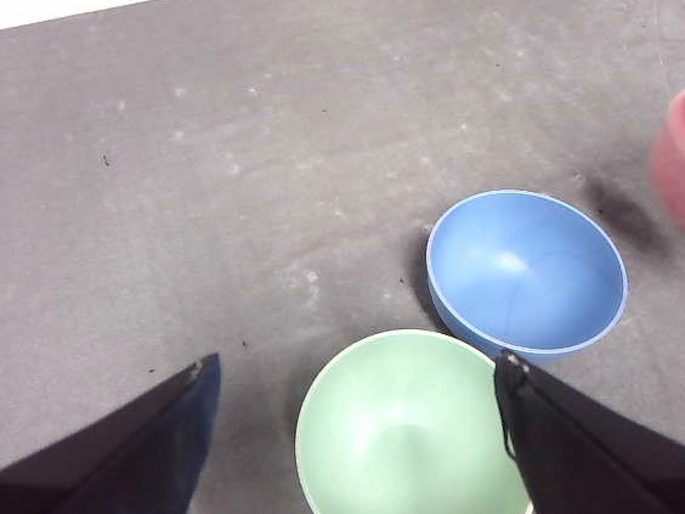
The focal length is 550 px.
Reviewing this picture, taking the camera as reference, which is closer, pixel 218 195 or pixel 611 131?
pixel 218 195

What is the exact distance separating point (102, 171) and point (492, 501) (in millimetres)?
465

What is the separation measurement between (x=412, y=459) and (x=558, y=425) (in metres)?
0.311

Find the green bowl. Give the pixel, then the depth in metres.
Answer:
[403, 446], 0.394 metres

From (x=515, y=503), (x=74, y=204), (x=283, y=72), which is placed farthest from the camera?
(x=283, y=72)

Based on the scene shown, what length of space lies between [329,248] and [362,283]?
0.159 feet

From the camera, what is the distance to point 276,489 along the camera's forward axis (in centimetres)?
39.0

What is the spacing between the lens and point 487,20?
0.712 metres

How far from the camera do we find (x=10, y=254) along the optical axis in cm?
50.6

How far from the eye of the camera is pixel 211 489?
15.39 inches

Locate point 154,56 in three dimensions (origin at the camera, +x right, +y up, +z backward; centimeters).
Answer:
(-22.4, 24.0, -67.1)

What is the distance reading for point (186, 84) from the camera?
2.103ft

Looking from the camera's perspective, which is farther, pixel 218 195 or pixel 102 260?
pixel 218 195

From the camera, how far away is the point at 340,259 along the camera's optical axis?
0.501 meters

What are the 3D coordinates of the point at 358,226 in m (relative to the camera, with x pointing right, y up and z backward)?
(0.016, 0.029, -0.523)

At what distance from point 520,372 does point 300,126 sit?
1.706ft

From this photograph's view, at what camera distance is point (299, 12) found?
723 mm

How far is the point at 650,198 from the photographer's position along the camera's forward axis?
21.25 inches
